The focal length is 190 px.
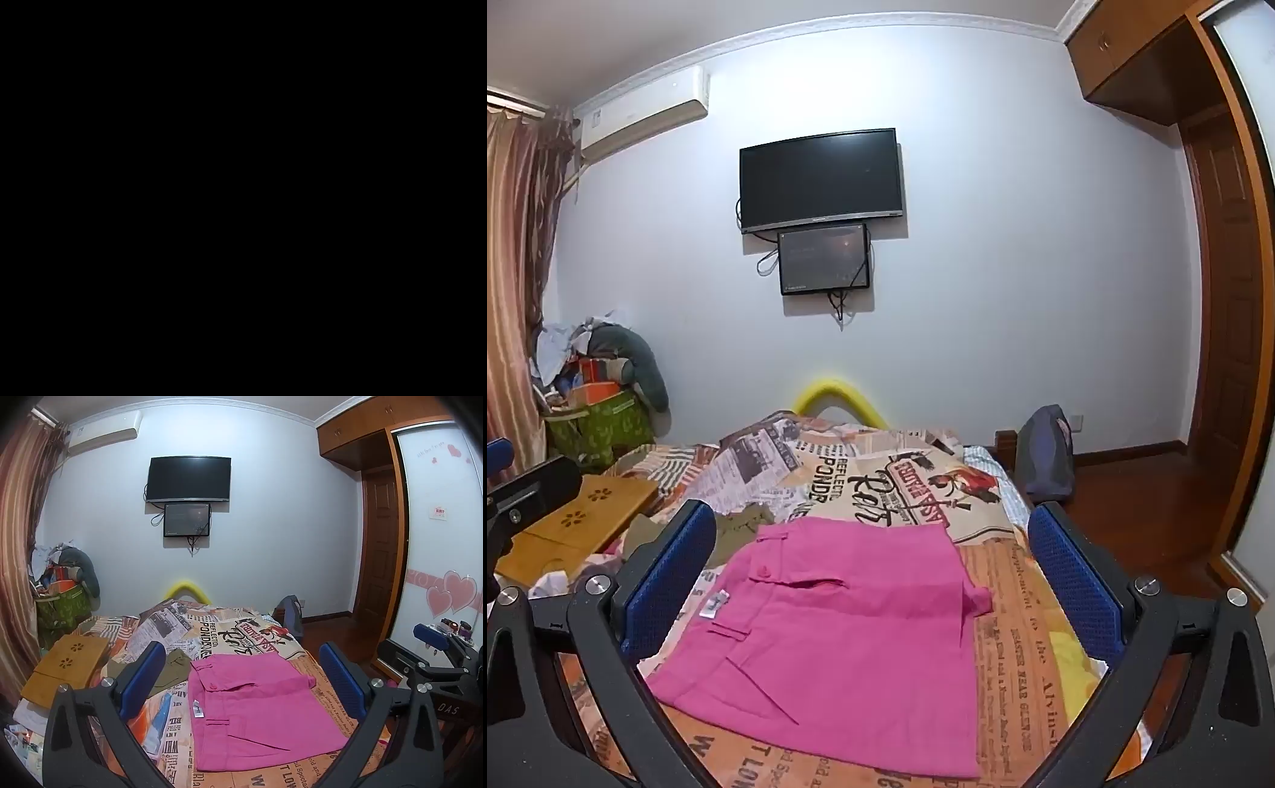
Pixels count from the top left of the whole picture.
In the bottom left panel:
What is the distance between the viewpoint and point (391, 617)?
106.6cm

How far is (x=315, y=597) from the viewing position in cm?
212.1

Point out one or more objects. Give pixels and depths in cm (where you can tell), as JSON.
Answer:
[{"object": "pink pants", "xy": [256, 710], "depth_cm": 35.9}, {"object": "bed", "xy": [317, 764]}]

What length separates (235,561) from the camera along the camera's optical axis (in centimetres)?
173.6

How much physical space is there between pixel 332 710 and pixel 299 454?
223.5 cm

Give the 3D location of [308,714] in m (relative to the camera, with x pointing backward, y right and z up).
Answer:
(-0.352, 0.160, -0.298)

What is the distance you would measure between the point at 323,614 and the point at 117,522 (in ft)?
8.404

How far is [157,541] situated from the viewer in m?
1.485

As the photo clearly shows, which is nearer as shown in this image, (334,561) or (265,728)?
(265,728)

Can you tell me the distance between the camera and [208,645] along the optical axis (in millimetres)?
701

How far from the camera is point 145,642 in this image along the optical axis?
0.696 metres

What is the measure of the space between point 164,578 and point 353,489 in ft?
8.371

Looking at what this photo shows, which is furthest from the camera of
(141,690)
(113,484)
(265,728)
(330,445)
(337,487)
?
(337,487)

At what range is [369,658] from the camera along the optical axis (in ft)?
4.460

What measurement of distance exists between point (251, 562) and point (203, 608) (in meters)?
0.940

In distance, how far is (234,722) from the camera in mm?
301

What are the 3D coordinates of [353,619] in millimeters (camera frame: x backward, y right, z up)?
(-2222, 1551, -399)

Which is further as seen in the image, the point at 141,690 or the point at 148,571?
the point at 148,571
